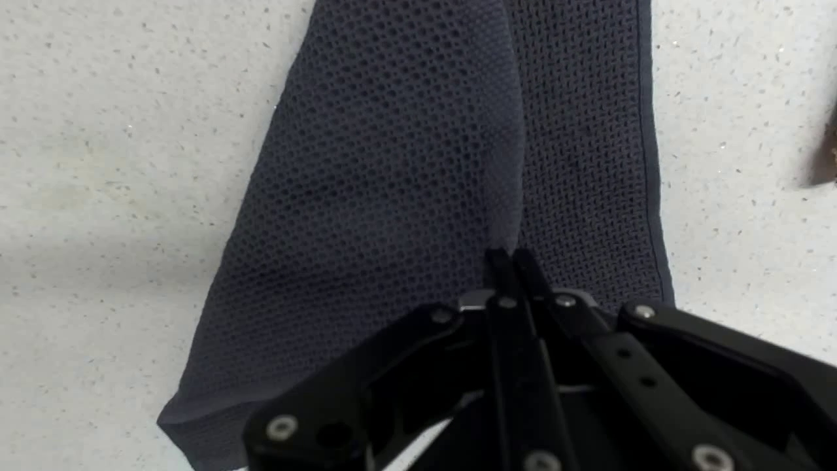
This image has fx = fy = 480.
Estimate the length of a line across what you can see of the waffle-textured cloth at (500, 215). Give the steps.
Real size ≈ 22.7 cm
Opposite edges: (230, 238), (659, 203)
Size in pixels = √((659 - 230)² + (238 - 203)²) = 430 px
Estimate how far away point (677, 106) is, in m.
0.248
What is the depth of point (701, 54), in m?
0.238
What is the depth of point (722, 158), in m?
0.258
